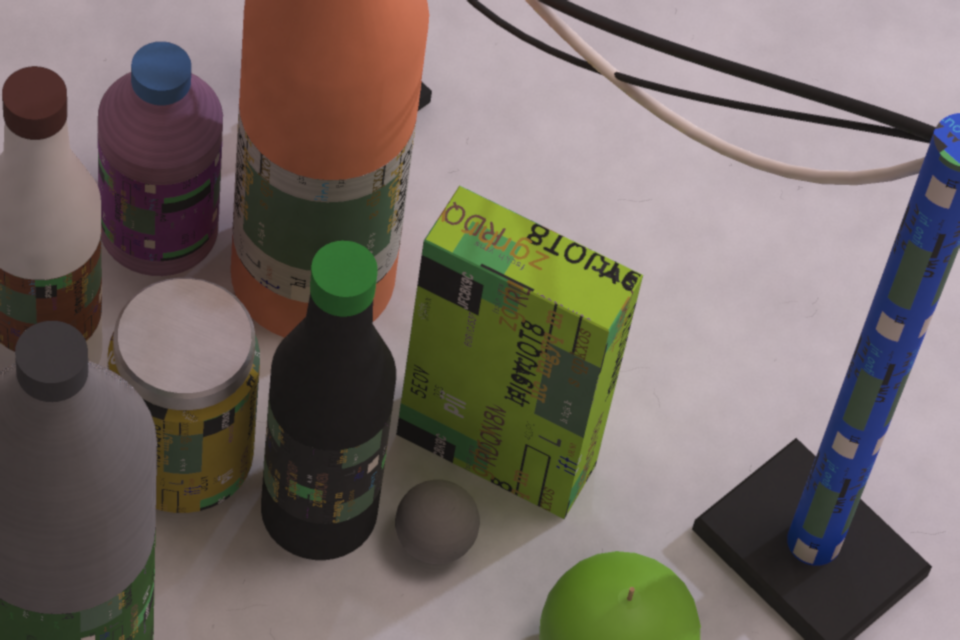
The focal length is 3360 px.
Q: how far between the bottle at (74,495) and the ball at (437,521)
[centimeters] Answer in JSON.
A: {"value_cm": 29}
Q: What depth does the camera see the ball at (437,521) at (centimeters)? Answer in JSON.
A: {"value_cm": 167}
Q: Estimate how far the point at (437,145) lies from the jar at (192,386) in the physical scene. [centimeters] Answer in JSON.
A: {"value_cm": 29}
Q: Based on this photo, what's the distance between the point at (903,278) and the point at (311,317) (centimeters)? Answer in JSON.
A: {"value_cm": 27}
Q: Quick one: depth of the jar at (192,386) (centimeters)? Answer in JSON.
A: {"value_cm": 161}
